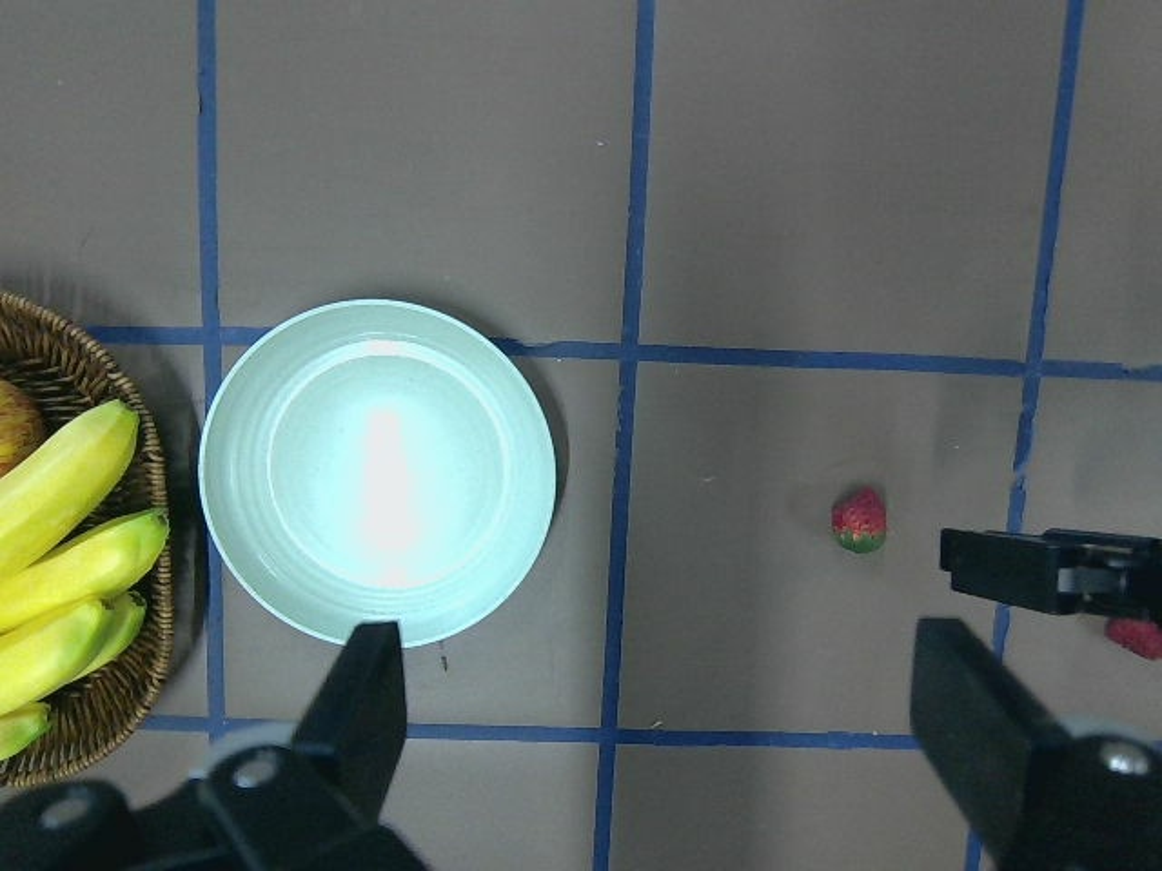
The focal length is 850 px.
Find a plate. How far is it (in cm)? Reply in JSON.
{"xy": [376, 470], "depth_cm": 48.6}
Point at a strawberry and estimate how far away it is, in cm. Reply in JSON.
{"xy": [857, 516], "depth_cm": 48.5}
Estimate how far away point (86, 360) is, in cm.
45.2
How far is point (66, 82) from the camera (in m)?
0.456
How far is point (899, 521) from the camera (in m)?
0.507
